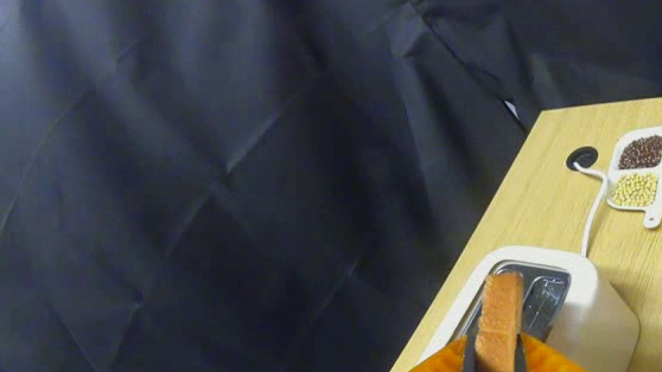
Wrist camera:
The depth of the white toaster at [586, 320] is 20.5 centimetres.
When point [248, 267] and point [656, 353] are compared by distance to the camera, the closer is point [656, 353].
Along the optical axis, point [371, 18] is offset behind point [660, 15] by 47.0 centimetres.
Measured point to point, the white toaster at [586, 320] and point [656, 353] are 17.5 centimetres apart.
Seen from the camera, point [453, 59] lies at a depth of 93.4 centimetres.
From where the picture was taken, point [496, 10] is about 75.5 centimetres away.
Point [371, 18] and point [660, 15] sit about 66.4 centimetres from each other.
